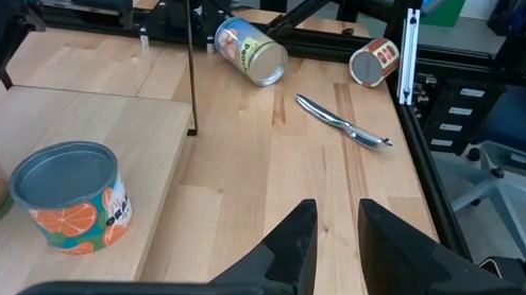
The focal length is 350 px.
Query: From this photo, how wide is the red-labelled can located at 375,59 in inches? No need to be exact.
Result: 2 inches
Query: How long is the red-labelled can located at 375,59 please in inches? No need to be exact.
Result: 3 inches
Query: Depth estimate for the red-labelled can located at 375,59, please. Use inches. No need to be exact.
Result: 21 inches
